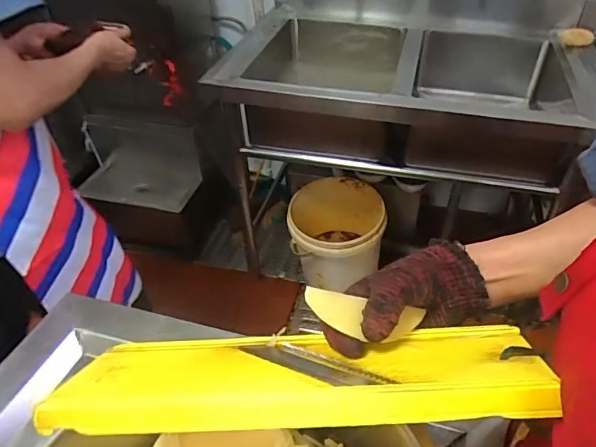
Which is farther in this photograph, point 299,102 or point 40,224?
point 299,102

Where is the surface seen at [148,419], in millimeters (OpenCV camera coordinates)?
(-94, 126, 302)

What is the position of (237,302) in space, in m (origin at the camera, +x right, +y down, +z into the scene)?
(-0.245, 0.331, 1.949)

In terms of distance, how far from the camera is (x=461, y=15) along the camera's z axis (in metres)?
1.539

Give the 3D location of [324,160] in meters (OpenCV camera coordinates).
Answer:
(0.085, -0.194, 1.421)

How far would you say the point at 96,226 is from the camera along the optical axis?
0.926 metres

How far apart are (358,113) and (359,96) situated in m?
0.047

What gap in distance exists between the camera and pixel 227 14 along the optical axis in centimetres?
197.2

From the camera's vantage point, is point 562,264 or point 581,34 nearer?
point 562,264

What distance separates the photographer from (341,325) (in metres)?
0.342

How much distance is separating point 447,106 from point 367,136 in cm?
41.1

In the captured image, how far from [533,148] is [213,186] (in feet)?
4.006

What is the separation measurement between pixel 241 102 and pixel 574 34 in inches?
41.29

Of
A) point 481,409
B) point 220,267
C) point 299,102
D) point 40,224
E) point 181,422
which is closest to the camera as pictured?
point 481,409

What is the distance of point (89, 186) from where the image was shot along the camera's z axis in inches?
71.54

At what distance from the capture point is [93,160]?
85.24 inches

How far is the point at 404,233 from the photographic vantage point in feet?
6.570

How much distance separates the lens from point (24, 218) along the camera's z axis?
2.514 feet

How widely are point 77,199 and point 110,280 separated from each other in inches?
7.43

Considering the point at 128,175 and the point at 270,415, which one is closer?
the point at 270,415

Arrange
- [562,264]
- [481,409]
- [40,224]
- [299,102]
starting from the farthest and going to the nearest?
[299,102] > [40,224] > [562,264] > [481,409]

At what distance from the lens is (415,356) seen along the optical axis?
1.103ft

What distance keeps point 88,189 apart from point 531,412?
1.810 metres
